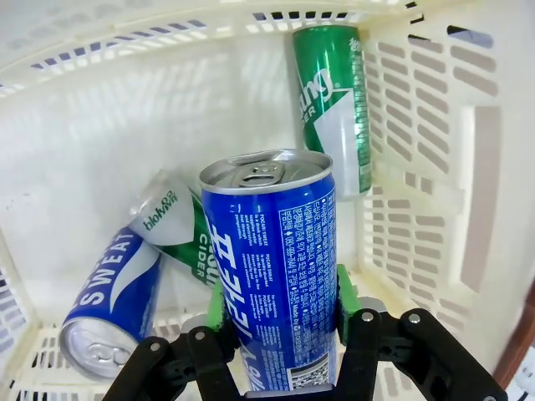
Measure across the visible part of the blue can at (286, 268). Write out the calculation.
Actual size ≈ 4.5 cm
Edges: (221, 276), (336, 263)
Size in pixels = √((336 − 221)² + (276 − 263)²) = 116 px
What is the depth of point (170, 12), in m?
0.125
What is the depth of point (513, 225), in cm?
10.9
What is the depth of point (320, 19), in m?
0.181
